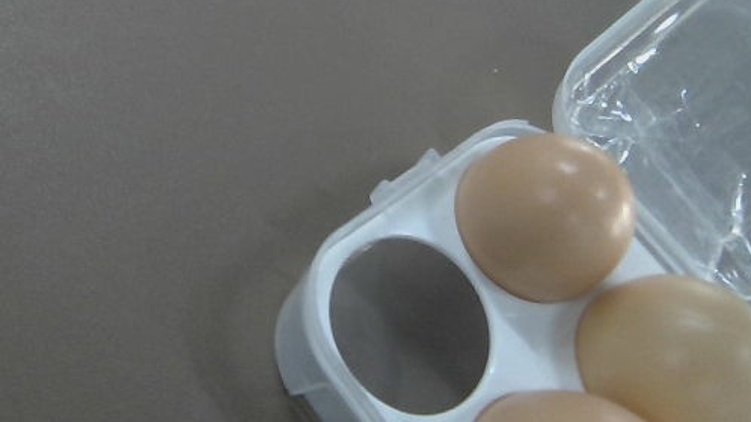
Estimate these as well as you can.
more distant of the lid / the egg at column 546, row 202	lid
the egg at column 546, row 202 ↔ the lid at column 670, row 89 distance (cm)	15.8
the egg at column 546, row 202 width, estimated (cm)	4.1
